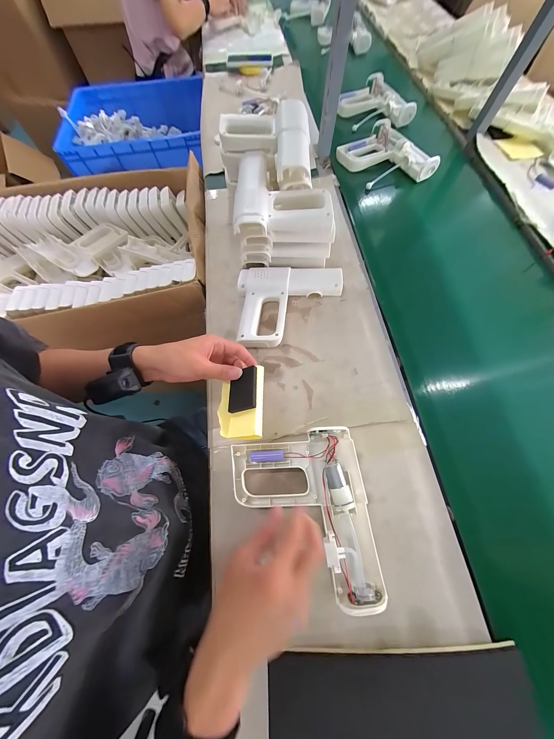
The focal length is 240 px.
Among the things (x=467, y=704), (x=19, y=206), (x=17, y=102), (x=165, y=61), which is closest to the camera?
(x=467, y=704)

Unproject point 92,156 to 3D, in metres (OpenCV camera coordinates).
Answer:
(-0.654, -0.756, 0.847)

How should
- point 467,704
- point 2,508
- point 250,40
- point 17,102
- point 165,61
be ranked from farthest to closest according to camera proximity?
point 17,102, point 165,61, point 250,40, point 467,704, point 2,508

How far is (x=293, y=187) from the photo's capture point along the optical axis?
1.476 ft

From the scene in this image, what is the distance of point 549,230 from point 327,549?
32.12 inches

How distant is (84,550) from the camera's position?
0.716ft

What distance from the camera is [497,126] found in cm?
65.1

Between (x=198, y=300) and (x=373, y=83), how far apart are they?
3.091 ft

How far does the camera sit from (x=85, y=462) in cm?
26.0

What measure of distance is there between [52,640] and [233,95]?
4.403 ft

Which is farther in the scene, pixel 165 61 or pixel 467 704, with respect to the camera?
pixel 165 61

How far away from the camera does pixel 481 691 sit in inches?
10.29

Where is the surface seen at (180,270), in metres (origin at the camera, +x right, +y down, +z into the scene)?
(-0.215, -0.221, 0.533)

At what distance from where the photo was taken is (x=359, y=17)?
1.064 metres

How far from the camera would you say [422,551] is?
32.8 cm

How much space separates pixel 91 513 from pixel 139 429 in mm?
157

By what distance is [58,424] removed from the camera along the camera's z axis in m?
0.235

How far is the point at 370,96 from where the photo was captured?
76.7cm

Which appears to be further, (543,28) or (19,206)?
(19,206)

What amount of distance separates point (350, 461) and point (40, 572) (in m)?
0.342

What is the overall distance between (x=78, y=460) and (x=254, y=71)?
1.296 m

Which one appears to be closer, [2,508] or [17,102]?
[2,508]

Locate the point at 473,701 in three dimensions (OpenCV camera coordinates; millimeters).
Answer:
(213, 361, 260)
